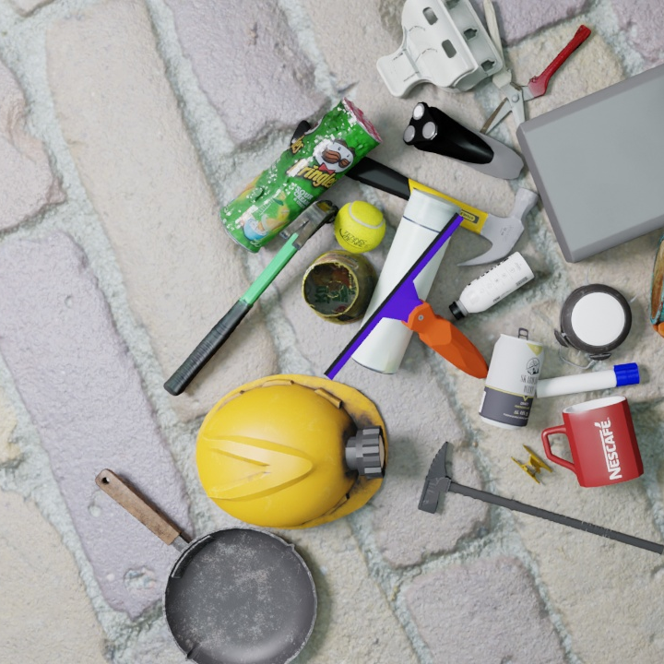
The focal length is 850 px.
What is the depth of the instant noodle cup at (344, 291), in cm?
106.1
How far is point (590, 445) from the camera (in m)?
1.035
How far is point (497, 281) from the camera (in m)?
1.069
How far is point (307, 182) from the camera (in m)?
1.021
